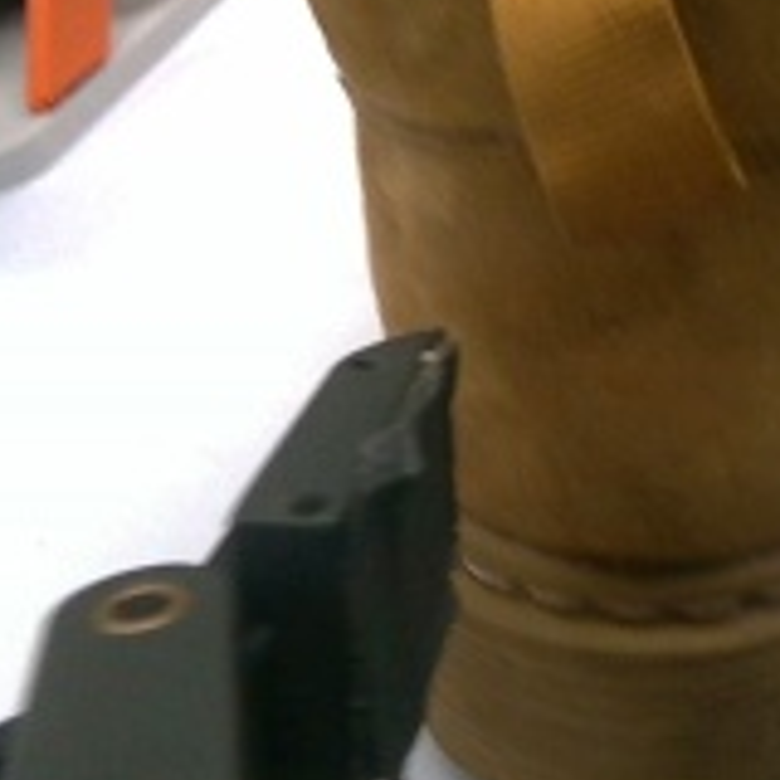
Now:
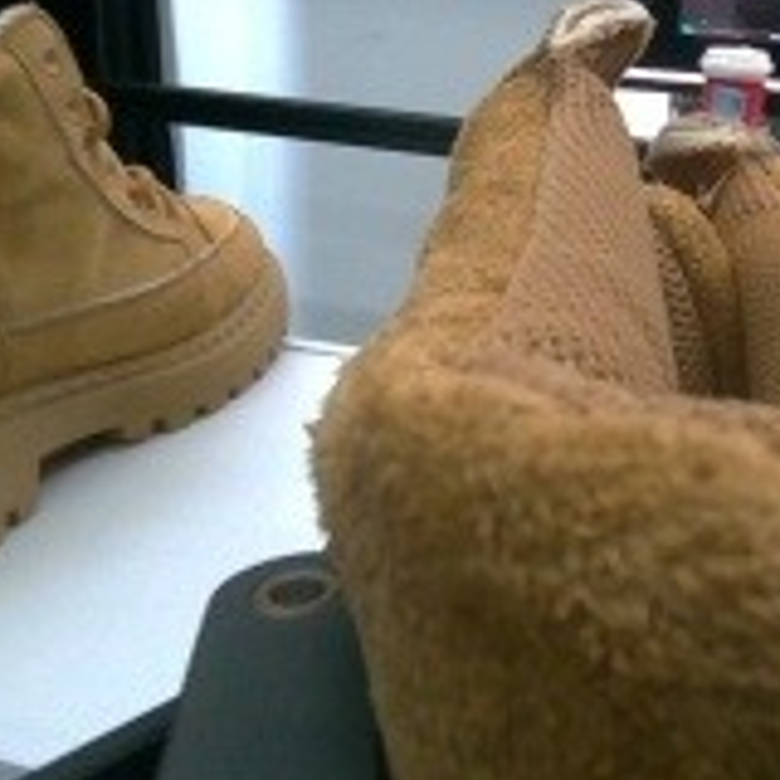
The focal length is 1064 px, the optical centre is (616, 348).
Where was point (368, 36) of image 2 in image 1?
out of view
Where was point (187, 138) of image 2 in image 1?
out of view
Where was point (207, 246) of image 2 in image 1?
out of view
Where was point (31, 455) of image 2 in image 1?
out of view
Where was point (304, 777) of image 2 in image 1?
on the gripper
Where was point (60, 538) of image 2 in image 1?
out of view
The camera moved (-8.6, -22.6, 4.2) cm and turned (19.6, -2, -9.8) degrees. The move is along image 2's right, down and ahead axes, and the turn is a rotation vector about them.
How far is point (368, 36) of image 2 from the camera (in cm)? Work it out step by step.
Match in image 1: out of view, so can't triangulate
Depth by eye ≈ 169.8 cm
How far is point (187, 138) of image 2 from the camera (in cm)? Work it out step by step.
Match in image 1: out of view, so can't triangulate
Depth by eye ≈ 177.8 cm
